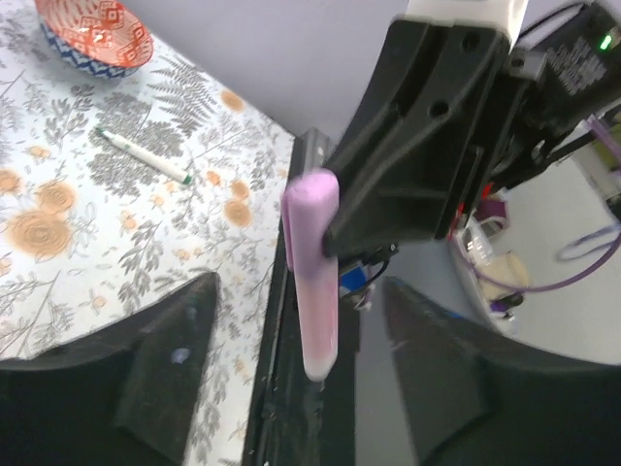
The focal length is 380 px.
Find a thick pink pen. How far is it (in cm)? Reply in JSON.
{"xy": [311, 196], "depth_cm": 13.9}
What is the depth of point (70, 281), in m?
0.323
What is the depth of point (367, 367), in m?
0.510
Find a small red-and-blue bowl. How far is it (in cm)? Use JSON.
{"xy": [98, 36], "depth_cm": 45.6}
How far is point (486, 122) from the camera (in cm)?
18.3
